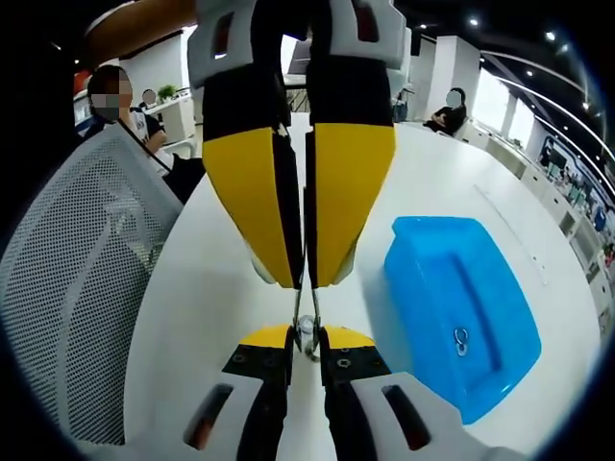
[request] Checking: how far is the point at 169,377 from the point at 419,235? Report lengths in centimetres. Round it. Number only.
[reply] 24
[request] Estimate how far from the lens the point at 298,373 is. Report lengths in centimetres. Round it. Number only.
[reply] 12
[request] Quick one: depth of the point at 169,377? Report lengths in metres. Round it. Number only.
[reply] 0.10
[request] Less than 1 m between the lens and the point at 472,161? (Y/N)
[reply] Y.
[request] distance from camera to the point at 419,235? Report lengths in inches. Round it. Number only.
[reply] 7
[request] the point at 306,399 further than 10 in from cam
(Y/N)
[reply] N.
